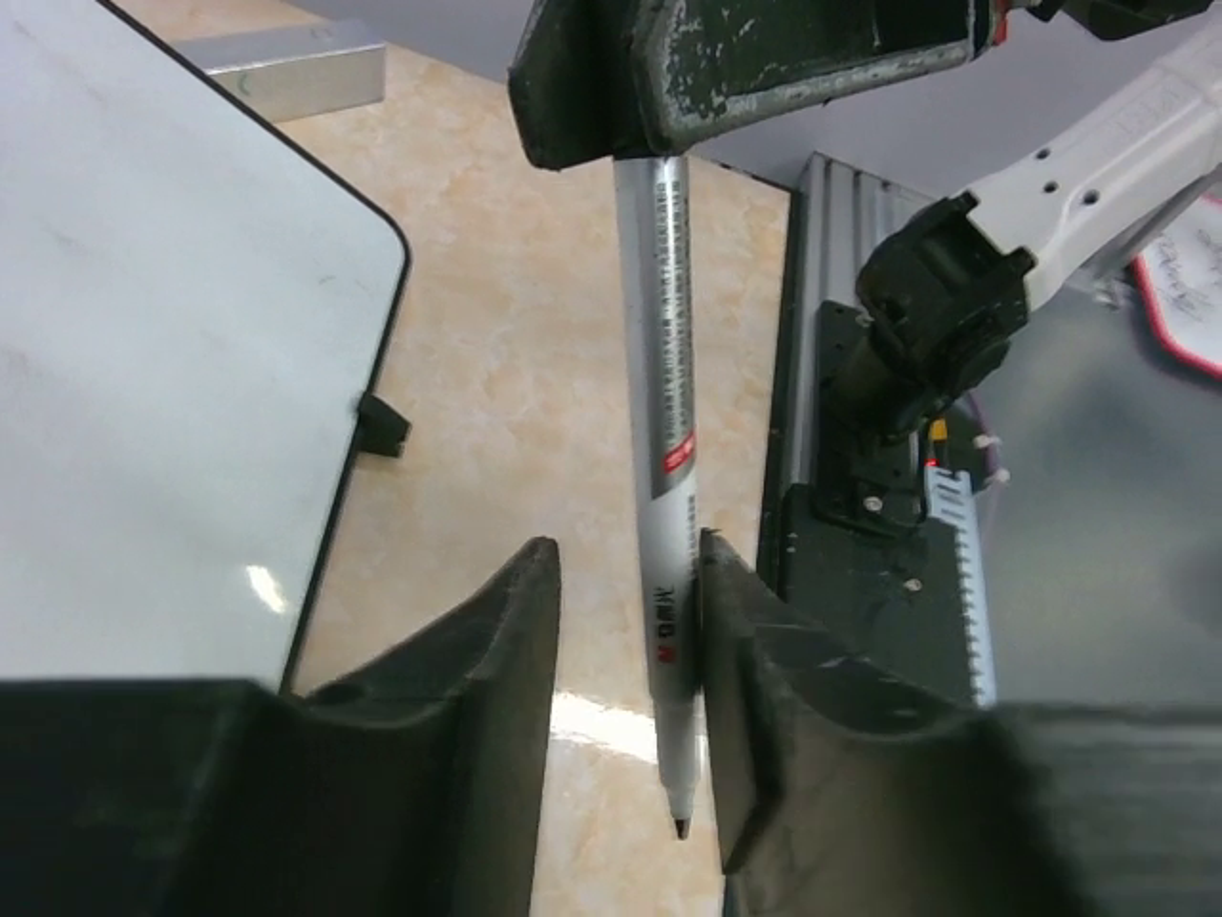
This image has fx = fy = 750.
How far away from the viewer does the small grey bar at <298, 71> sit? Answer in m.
It's about 0.511 m away.
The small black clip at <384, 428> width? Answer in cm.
Close to 2.5 cm.
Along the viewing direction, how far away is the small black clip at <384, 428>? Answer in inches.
I'd estimate 14.8 in.
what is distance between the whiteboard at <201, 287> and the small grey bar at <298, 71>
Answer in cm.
Approximately 26.7 cm.
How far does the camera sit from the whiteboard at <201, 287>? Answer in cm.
It's roughly 32.9 cm from the lens.
